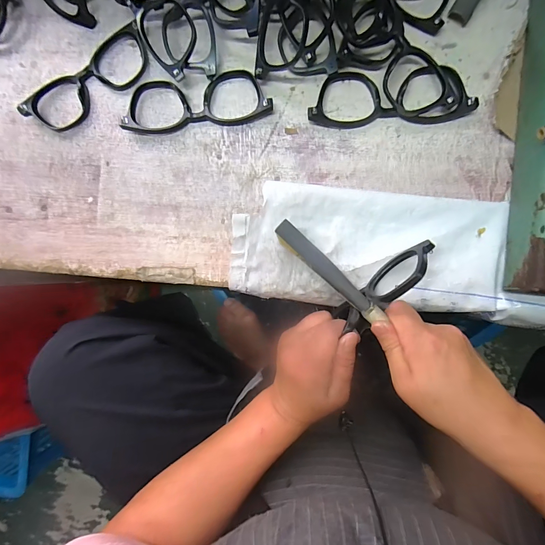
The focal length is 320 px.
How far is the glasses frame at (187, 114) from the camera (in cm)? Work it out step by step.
Endpoints: (120, 120), (272, 99)
Physical size ≈ 14.3 cm
Size in pixels = √((272 - 120)² + (120 - 99)²) = 153 px
Distance from the camera = focal length × physical size / size in pixels = 320 × 14.3 / 153 = 29.9 cm
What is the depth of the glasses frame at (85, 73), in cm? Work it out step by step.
Endpoints: (19, 113), (136, 26)
Physical size ≈ 14.0 cm
Size in pixels = √((136 - 19)² + (113 - 26)²) = 146 px
Distance from the camera = focal length × physical size / size in pixels = 320 × 14.0 / 146 = 30.7 cm
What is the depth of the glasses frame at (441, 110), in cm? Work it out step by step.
Endpoints: (308, 108), (477, 98)
Physical size ≈ 14.9 cm
Size in pixels = √((477 - 308)² + (108 - 98)²) = 169 px
Distance from the camera = focal length × physical size / size in pixels = 320 × 14.9 / 169 = 28.2 cm
